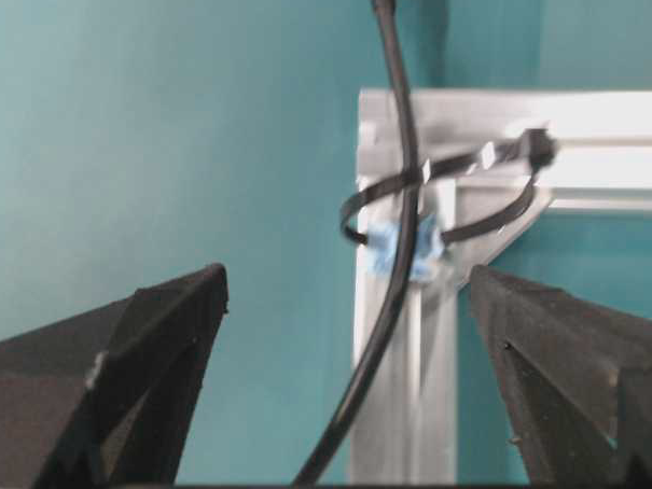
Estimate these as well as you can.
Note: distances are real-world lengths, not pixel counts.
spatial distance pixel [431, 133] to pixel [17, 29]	15.7 cm
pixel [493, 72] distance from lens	23.9 cm
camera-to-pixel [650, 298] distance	22.0 cm
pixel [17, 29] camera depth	25.4 cm
